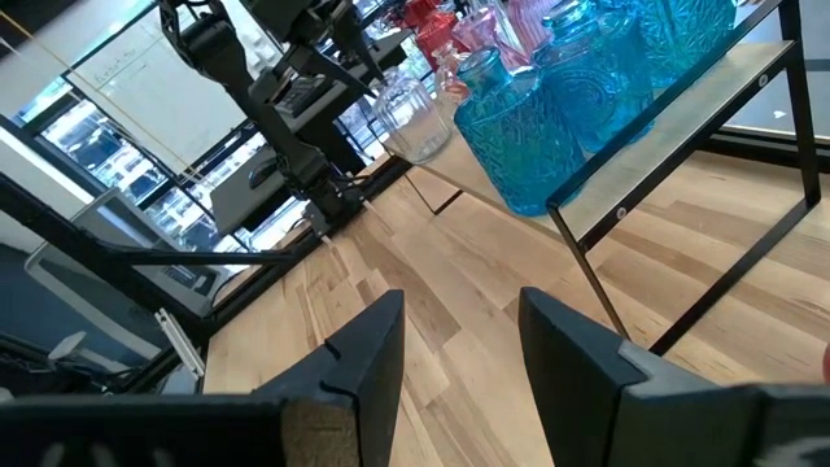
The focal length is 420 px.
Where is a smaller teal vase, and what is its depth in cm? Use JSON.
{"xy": [514, 130], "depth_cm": 25.5}
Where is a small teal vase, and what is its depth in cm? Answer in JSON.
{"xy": [592, 64], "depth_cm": 24.7}
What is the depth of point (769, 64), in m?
0.266
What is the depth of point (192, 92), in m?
2.863
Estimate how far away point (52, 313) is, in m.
1.937
